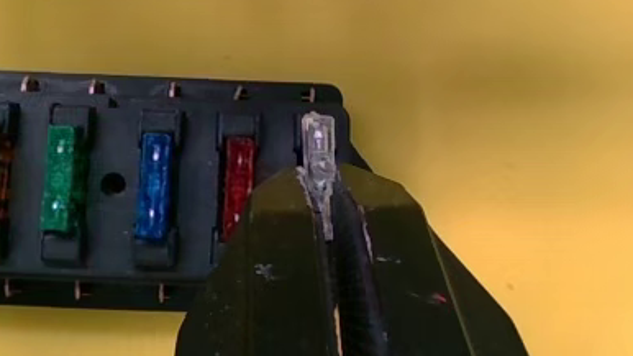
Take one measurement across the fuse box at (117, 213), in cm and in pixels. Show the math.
Actual span ~ 4.9 cm
Opposite edges: (113, 307), (123, 77)
Span in pixels = sqrt((123 - 113)**2 + (307 - 77)**2) = 230 px
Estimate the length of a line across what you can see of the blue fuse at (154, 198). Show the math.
Actual span ~ 2.0 cm
Opposite edges: (151, 242), (159, 134)
Span in pixels = sqrt((159 - 151)**2 + (242 - 134)**2) = 108 px
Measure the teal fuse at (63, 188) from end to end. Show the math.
Actual span ~ 2.0 cm
Opposite edges: (59, 231), (69, 125)
Span in pixels = sqrt((69 - 59)**2 + (231 - 125)**2) = 106 px
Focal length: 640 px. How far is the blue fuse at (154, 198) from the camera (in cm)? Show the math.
Depth = focal length * actual span / span in pixels = 640 * 2.0 / 108 = 11.9 cm
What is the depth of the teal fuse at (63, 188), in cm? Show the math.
Depth = focal length * actual span / span in pixels = 640 * 2.0 / 106 = 12.1 cm
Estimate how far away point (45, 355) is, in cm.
14.1
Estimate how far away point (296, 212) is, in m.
0.08
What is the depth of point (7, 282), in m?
0.13
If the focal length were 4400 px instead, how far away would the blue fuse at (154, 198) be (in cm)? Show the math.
Depth = focal length * actual span / span in pixels = 4400 * 2.0 / 108 = 81.5 cm
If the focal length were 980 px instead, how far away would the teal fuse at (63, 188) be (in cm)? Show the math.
Depth = focal length * actual span / span in pixels = 980 * 2.0 / 106 = 18.5 cm
